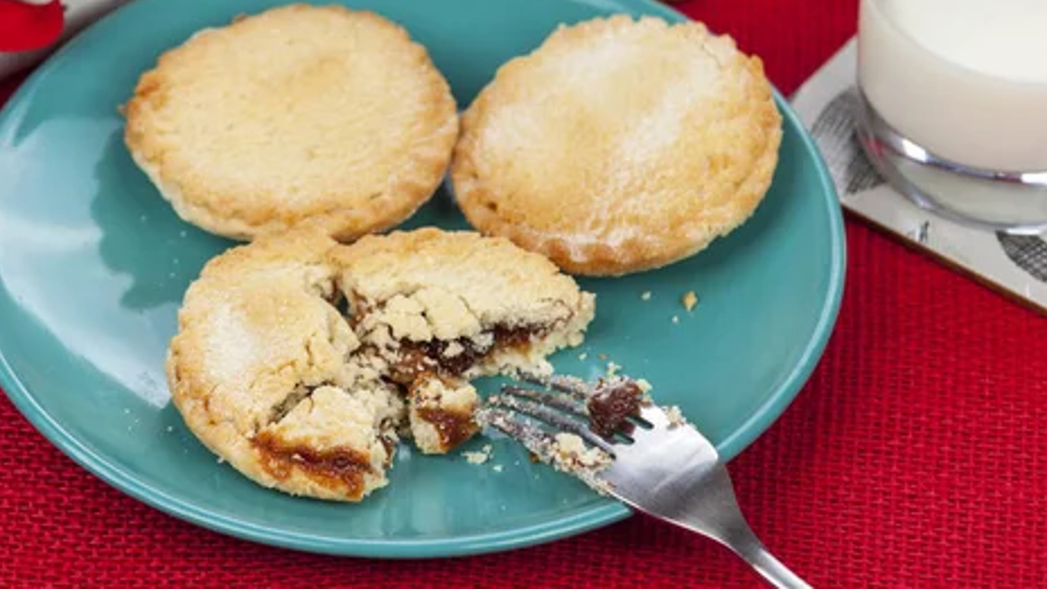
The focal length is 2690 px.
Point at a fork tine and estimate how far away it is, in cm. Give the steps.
Position in the image: (569, 398)
Edge pixels: (517, 380), (653, 427)
Size in pixels = sqrt((653 - 517)^2 + (427 - 380)^2) = 144 px
Real size: about 3.1 cm
Depth = focal length * real size / size in pixels = 2690 * 3.1 / 144 = 57.9 cm
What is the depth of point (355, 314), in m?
0.596
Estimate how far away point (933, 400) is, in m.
0.615
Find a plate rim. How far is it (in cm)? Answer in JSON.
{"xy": [319, 538], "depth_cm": 55.3}
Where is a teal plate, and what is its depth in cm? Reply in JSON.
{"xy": [132, 262], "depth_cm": 62.9}
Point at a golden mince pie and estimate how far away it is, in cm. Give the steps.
Position in the image: (362, 353)
Edge pixels: (172, 393), (587, 294)
Size in pixels = sqrt((587 - 172)^2 + (393 - 294)^2) = 427 px
Real size: about 9.3 cm
Depth = focal length * real size / size in pixels = 2690 * 9.3 / 427 = 58.6 cm
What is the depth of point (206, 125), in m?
0.640
